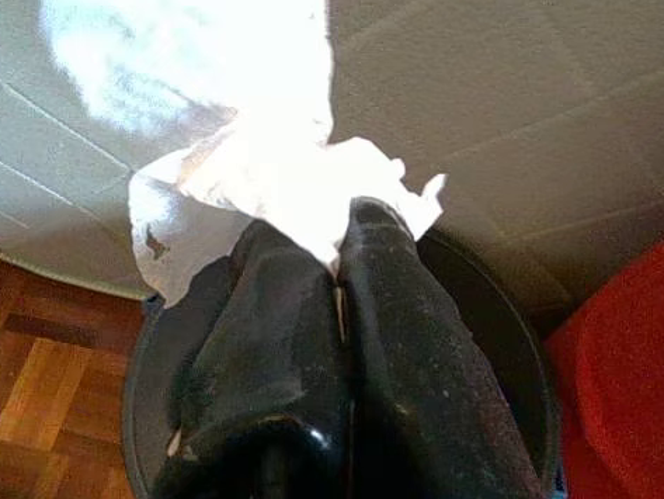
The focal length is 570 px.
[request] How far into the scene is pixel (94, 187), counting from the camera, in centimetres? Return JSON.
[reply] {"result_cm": 49.3}
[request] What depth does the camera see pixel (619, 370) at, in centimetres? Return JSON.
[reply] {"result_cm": 33.4}
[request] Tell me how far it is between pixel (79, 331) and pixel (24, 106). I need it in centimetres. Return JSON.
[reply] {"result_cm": 39.3}
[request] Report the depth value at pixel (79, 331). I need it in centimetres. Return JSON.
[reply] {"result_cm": 72.5}
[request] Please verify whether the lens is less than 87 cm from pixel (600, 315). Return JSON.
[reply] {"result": true}
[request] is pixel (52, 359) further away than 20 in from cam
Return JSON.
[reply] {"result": true}
